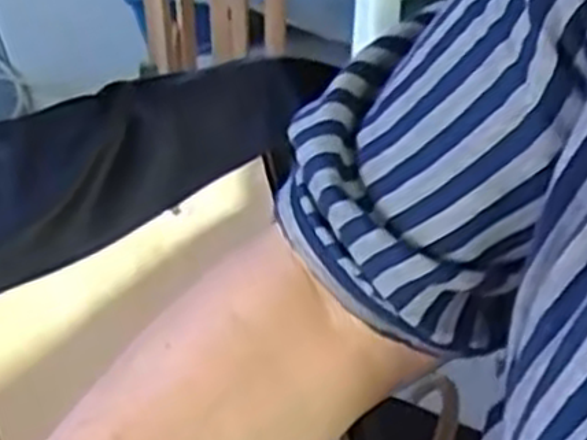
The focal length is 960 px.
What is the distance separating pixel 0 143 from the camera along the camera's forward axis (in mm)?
377

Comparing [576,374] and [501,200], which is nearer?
[576,374]

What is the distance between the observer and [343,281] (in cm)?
33.6

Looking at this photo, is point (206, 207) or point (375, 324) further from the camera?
point (206, 207)

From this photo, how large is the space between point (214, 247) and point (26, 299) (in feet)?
0.270

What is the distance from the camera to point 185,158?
1.322 ft

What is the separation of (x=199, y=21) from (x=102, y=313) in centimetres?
118.5

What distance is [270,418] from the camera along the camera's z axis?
1.108 feet

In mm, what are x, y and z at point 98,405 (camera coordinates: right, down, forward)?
(-66, 62, 326)

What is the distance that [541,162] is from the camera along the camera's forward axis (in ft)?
0.894

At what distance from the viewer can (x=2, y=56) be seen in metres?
1.588

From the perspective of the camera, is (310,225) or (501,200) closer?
(501,200)

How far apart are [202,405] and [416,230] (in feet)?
0.304

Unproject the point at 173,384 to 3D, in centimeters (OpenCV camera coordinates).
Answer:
(-4.1, 5.5, 32.6)

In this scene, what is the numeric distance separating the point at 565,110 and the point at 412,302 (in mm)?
88

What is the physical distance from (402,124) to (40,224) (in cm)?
16.1

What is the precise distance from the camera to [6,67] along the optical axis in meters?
1.563

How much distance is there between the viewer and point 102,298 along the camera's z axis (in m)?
0.408

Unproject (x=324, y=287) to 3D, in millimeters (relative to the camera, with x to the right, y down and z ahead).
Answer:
(11, 24, 345)

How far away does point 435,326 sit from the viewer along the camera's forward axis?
322mm

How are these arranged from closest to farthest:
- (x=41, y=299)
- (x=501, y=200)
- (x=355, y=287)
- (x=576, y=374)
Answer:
1. (x=576, y=374)
2. (x=501, y=200)
3. (x=355, y=287)
4. (x=41, y=299)

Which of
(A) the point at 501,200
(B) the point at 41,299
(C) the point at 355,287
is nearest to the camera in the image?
(A) the point at 501,200

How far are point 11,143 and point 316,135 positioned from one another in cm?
12.8
